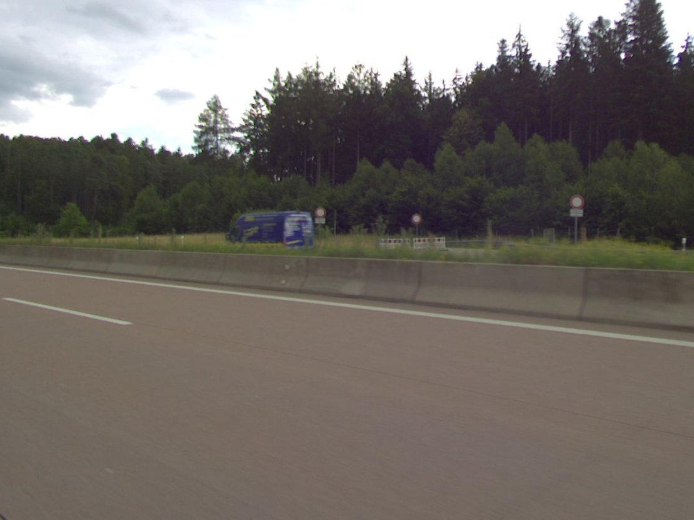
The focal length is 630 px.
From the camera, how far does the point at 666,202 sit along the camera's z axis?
171ft

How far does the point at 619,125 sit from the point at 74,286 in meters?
68.5

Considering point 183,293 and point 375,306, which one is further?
point 183,293

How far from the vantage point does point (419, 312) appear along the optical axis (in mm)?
11033

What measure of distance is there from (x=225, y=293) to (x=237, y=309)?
3.35 metres

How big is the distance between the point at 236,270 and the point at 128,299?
3055mm

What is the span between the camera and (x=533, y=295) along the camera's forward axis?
401 inches

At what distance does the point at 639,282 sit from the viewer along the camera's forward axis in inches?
350

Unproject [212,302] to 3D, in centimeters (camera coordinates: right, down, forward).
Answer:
(-278, 84, 1378)

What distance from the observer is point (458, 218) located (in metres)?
66.1

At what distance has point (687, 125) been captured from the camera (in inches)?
2867

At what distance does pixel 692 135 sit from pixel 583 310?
250 ft

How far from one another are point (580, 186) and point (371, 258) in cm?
5745

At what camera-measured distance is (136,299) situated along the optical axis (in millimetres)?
14593

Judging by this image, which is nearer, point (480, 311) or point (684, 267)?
point (684, 267)

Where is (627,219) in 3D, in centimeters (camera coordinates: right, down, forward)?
(2512, -345, 5342)

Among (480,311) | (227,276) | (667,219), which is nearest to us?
(480,311)

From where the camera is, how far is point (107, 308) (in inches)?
507

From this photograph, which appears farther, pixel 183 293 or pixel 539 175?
pixel 539 175

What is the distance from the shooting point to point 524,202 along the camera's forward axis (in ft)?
222

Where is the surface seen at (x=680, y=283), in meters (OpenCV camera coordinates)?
(4.73, 0.34, 8.42)

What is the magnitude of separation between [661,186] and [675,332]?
5020cm

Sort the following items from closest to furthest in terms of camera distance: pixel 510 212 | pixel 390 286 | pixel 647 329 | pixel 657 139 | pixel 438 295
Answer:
1. pixel 647 329
2. pixel 438 295
3. pixel 390 286
4. pixel 510 212
5. pixel 657 139
